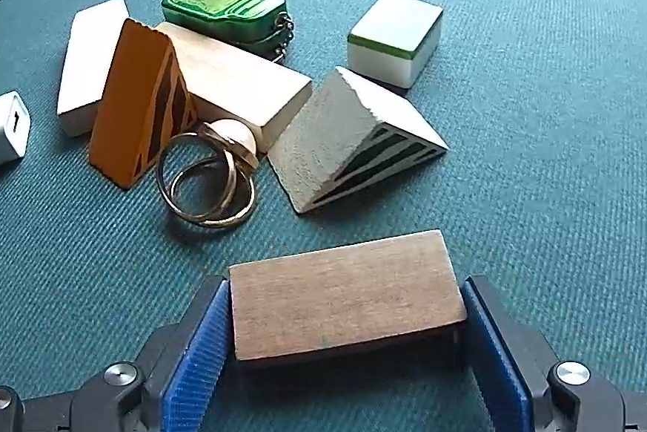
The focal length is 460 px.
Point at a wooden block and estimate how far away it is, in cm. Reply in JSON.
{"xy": [324, 300], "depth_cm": 11.3}
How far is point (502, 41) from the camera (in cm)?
20.7
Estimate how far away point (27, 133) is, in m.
0.178
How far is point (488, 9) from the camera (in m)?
0.225
